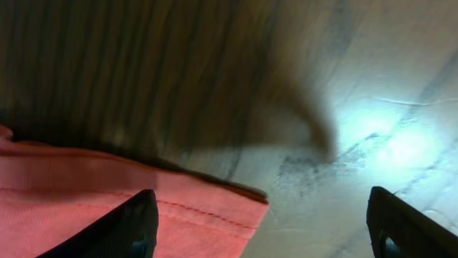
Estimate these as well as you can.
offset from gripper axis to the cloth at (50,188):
Left by 0.076 m, up by 0.000 m
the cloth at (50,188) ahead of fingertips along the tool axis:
0.010 m
